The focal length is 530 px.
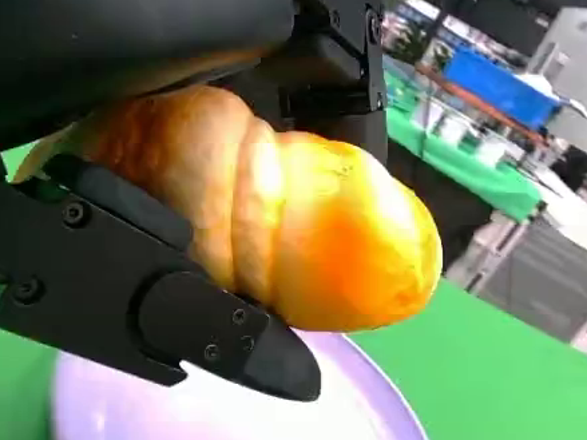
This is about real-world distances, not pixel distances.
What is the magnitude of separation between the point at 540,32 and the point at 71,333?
8.105ft

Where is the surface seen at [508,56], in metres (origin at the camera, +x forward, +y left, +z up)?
(2.258, -0.949, 0.722)

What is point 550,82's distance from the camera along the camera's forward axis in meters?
1.476

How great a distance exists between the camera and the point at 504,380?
46.5 cm

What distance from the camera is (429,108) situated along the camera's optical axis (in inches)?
38.81

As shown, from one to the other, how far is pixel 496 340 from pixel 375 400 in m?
0.268

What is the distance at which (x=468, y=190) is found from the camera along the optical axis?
1.019 m

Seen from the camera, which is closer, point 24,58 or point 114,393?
point 24,58

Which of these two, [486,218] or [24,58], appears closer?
[24,58]

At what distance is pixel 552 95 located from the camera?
41.94 inches

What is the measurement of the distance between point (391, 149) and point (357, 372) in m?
0.723

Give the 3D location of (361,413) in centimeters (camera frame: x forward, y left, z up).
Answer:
(31.4, -4.0, -11.3)

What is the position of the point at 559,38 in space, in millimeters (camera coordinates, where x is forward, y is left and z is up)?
(1538, -805, 552)

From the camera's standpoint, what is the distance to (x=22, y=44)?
0.192ft

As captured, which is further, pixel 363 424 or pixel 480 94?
pixel 480 94

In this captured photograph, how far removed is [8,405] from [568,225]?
1186 millimetres

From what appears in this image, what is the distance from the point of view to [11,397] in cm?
22.8

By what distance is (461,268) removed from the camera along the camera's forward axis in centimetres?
108.1

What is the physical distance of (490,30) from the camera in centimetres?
229.6

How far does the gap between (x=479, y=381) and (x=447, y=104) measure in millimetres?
787

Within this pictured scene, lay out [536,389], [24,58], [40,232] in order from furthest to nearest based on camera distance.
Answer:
[536,389]
[40,232]
[24,58]

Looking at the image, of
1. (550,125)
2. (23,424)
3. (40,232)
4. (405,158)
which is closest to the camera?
(40,232)

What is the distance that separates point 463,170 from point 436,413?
2.329 feet
